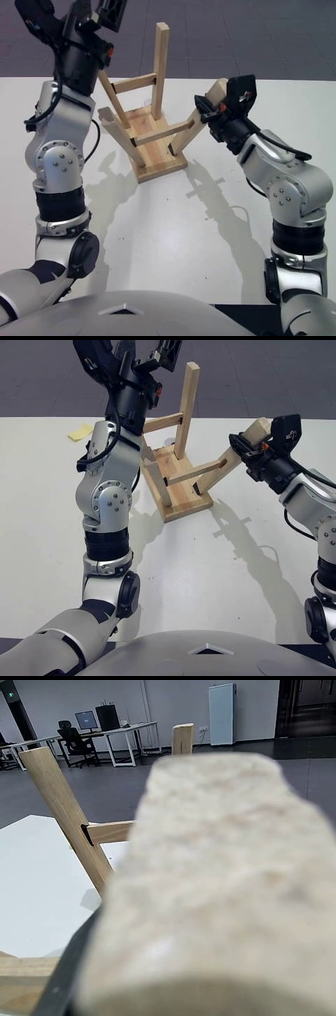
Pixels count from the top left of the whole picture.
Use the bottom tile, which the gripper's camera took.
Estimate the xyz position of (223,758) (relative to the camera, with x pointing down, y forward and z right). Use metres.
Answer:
(-0.041, 0.099, 0.026)

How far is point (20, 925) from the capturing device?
345 millimetres

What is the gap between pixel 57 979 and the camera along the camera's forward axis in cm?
6.4

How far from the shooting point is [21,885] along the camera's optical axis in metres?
0.434

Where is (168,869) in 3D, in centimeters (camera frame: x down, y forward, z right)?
(0.7, 7.0, 0.0)

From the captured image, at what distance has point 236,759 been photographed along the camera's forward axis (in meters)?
0.098

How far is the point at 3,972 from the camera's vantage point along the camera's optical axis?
136 millimetres

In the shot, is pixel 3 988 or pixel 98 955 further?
pixel 3 988

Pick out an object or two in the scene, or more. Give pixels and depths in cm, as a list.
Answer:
- crossbar (110, 831): 23.1 cm

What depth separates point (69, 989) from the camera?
60mm

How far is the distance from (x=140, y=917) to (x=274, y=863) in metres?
0.044

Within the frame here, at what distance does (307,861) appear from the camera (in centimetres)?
6.7

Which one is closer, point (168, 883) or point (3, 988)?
point (168, 883)

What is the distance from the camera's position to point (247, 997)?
0.045m

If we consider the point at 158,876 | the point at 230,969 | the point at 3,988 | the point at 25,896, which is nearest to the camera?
the point at 230,969

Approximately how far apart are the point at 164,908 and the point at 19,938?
36.0 centimetres

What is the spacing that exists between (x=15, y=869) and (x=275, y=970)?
1.866 ft

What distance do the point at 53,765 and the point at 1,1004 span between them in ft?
0.648
